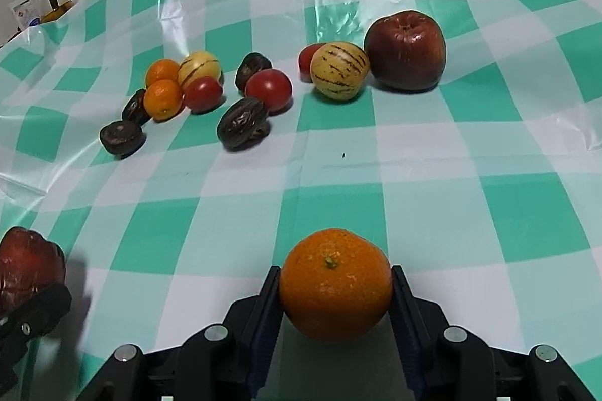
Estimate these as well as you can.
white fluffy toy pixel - Can't see any white fluffy toy.
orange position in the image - (336, 283)
